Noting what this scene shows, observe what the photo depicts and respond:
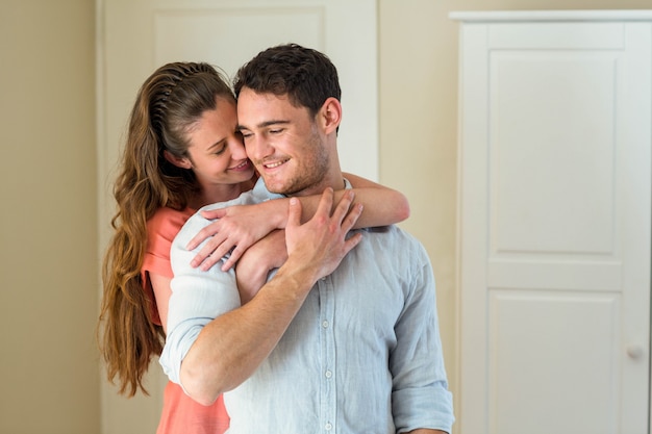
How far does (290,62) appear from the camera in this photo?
1401 mm

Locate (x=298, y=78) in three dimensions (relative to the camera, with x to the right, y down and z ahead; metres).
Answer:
(-0.05, -0.25, 1.40)

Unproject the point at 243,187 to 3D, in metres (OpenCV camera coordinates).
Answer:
(-0.19, -0.07, 1.78)

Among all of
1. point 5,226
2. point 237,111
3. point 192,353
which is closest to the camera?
point 192,353

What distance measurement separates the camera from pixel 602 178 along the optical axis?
2557mm

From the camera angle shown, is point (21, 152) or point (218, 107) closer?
point (218, 107)

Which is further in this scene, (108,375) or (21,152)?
(21,152)

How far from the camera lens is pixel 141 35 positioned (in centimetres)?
315

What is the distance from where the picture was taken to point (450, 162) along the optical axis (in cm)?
315

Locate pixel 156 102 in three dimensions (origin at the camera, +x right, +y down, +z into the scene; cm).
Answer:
(-34, -23, 160)

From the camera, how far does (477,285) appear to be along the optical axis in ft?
8.52

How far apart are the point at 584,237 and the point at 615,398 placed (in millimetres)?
528

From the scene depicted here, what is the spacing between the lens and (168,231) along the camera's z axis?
1.57m

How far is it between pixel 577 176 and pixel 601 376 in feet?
2.14

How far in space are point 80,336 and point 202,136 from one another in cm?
163

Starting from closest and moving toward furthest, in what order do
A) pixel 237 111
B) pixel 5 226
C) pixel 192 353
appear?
pixel 192 353 < pixel 237 111 < pixel 5 226

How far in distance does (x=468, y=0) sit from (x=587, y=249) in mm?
1118

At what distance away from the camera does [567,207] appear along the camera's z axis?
2.57 meters

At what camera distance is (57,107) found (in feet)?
9.15

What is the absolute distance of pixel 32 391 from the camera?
2.55 meters

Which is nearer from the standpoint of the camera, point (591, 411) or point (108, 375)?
point (108, 375)

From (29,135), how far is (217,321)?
62.8 inches

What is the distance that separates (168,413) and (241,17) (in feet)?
6.23
